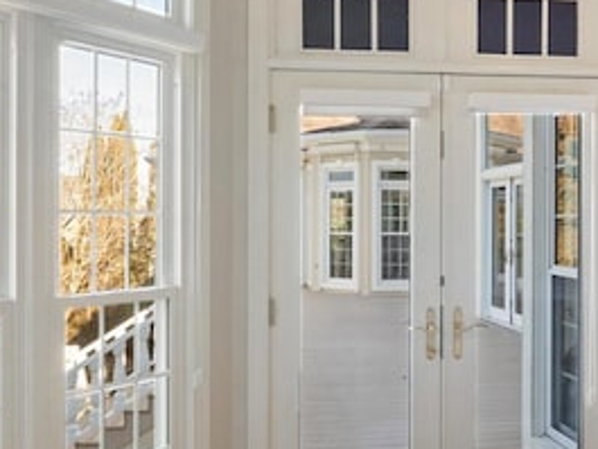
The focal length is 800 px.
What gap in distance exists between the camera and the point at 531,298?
140 inches

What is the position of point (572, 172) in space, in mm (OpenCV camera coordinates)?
(1193, -228, 3509)

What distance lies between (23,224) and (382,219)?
1.53 m

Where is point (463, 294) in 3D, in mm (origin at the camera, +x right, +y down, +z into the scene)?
(710, 300, 3468)

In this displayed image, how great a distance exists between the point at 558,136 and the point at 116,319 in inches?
79.5

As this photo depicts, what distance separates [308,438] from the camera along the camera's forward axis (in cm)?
340

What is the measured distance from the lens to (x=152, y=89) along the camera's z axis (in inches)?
118

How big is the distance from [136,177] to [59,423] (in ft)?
2.94

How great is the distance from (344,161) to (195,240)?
0.74 meters

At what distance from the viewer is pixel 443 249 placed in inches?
136

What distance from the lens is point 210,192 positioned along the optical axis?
10.3 ft

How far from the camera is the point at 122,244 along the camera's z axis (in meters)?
2.89

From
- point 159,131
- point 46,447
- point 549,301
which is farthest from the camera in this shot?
point 549,301

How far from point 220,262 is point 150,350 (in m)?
0.45

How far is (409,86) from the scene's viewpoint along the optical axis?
337 centimetres

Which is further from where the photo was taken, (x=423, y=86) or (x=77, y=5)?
(x=423, y=86)

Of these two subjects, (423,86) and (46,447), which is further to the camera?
(423,86)

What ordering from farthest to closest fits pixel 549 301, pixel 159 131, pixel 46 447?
pixel 549 301, pixel 159 131, pixel 46 447

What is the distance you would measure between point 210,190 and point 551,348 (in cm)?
167

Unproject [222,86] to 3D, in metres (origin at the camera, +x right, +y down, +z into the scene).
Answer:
(-0.31, -0.55, 3.20)

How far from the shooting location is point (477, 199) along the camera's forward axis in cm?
347

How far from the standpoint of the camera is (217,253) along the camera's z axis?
10.5 ft

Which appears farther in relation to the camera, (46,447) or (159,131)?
(159,131)
